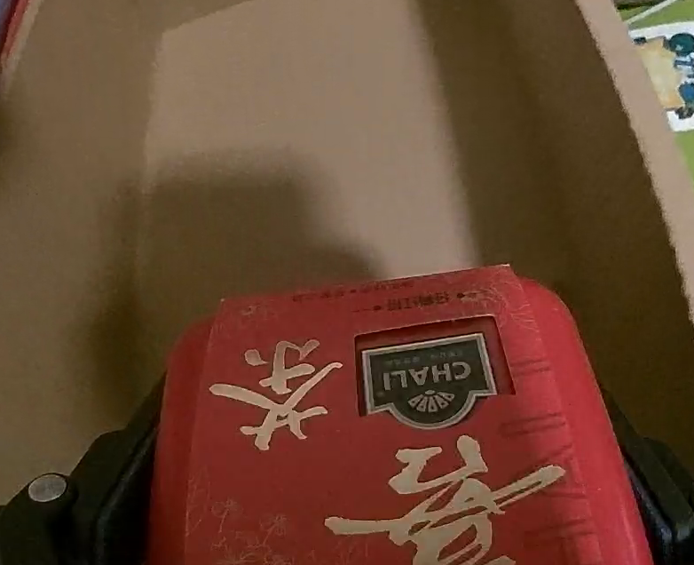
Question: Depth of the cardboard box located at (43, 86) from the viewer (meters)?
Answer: 0.219 meters

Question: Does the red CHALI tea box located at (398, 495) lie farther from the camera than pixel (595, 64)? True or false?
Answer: false

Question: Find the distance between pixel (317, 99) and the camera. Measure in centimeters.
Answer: 27.4 centimeters

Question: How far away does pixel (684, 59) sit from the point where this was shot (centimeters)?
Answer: 32.9 centimeters

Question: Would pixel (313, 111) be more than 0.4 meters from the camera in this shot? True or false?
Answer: false

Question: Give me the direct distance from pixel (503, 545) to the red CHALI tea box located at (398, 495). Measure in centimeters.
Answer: 1.6 centimeters

